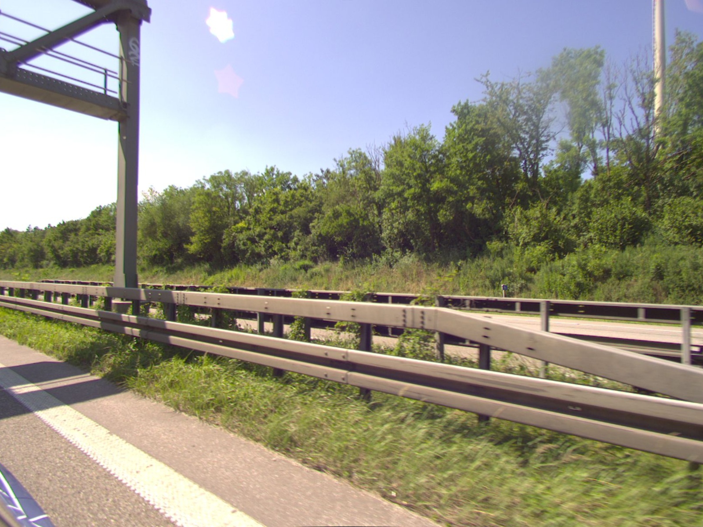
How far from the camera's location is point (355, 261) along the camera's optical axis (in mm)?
39658

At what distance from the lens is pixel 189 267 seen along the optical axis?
58248mm

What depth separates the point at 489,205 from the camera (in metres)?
32.1

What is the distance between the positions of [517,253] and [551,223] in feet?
10.1

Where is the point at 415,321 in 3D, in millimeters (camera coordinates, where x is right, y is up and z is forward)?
(2396, -2091, 16348)

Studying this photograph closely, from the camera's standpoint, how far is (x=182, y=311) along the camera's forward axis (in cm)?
1010

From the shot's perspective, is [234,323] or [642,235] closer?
[234,323]

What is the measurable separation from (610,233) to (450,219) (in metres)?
9.86

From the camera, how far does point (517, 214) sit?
30.1 meters

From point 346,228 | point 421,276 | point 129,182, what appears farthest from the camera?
point 346,228

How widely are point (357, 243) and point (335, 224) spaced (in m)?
3.53

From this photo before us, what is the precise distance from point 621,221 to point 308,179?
47.4 m

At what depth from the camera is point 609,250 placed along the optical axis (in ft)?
82.7

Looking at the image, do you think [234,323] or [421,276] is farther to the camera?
[421,276]

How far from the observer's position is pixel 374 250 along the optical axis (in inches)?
1488

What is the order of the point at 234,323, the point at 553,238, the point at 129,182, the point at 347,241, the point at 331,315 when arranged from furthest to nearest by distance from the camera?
the point at 347,241 > the point at 553,238 > the point at 331,315 > the point at 234,323 > the point at 129,182

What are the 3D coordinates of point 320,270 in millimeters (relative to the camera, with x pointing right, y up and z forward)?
(-2884, -599, 40610)

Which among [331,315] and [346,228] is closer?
[331,315]

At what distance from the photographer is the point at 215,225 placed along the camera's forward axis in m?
52.4

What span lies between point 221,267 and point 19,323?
42.5 metres

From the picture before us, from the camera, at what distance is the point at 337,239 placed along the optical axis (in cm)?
4299

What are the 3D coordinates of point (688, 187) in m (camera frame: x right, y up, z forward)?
(19.69, 4.31, 25.66)

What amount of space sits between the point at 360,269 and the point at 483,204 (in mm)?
11058
